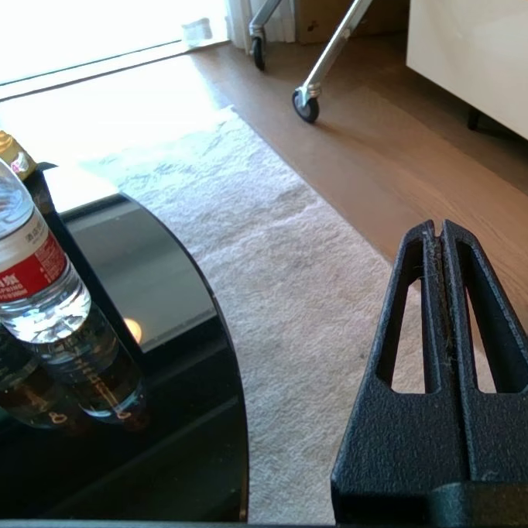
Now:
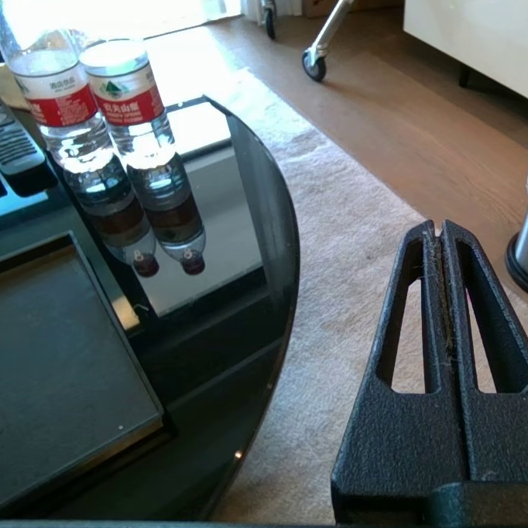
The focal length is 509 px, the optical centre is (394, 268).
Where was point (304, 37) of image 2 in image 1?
[296, 68]
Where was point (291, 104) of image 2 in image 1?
[278, 152]
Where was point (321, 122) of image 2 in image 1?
[312, 174]
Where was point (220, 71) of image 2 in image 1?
[200, 110]
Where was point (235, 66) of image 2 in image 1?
[218, 104]
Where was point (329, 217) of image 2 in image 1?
[317, 301]
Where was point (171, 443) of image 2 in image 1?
out of view
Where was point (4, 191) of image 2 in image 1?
out of view
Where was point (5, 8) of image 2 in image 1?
out of view
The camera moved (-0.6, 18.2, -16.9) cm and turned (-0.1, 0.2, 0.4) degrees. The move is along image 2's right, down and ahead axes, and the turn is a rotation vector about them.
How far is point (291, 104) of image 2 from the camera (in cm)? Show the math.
In image 1: (278, 152)
Lens distortion: small
With the camera's turn undone = (278, 152) rotated by (0.1, -0.2, -0.4) degrees = (275, 152)
Shift in y = 152 - 104 = 48 px
Pixels from centre = 152 - 268 = -116 px
Depth = (focal length * move down - pixels from centre * move ahead) / shift = (509 * 18.2 - (-116) * (-16.9)) / 48 = (9263.8 - 1960.4) / 48 = 7303.4 / 48 = 152.2 cm
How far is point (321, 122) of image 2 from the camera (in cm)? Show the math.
In image 1: (312, 174)
Lens distortion: small
With the camera's turn undone = (312, 174) rotated by (0.1, -0.2, -0.4) degrees = (309, 174)
Shift in y = 174 - 122 = 52 px
Pixels from centre = 174 - 268 = -94 px
Depth = (focal length * move down - pixels from centre * move ahead) / shift = (509 * 18.2 - (-94) * (-16.9)) / 52 = (9263.8 - 1588.6) / 52 = 7675.2 / 52 = 147.6 cm
